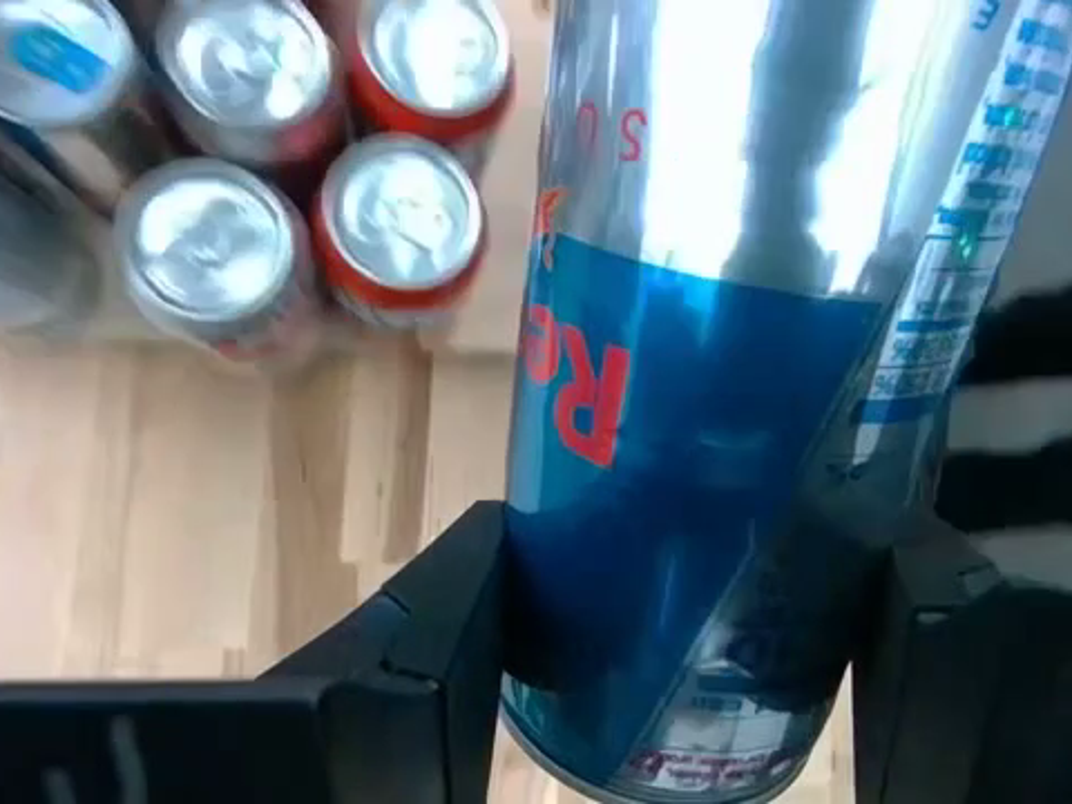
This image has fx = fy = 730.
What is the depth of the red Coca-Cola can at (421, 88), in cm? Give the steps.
True size ≈ 6.0 cm
Endpoints: (349, 88), (512, 88)
Size in the image = 512 - 349 = 163 px
Distance = focal length * true size / size in the image = 730 * 6.0 / 163 = 26.9 cm
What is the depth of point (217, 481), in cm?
38.7
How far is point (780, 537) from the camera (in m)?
0.07
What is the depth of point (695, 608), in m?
0.08
